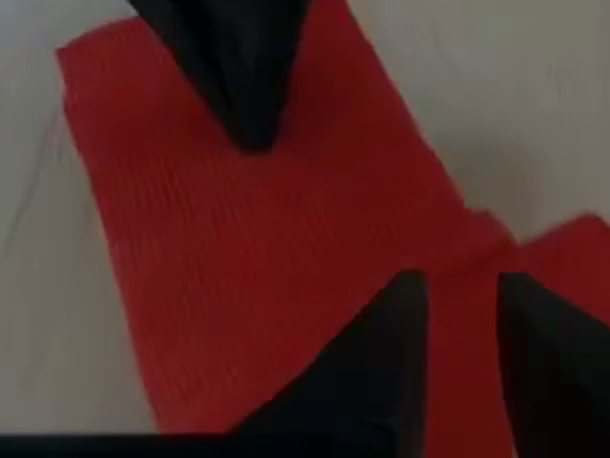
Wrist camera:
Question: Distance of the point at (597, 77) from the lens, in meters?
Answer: 0.194 meters.

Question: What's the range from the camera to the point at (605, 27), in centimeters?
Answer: 20.1 centimeters.

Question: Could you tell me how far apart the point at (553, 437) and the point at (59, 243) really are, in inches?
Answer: 6.6 inches.

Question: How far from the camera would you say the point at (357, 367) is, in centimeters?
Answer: 7.2 centimeters.

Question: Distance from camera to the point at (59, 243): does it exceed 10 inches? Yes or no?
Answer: No.

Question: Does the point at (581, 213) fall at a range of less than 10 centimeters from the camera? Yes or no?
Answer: No.

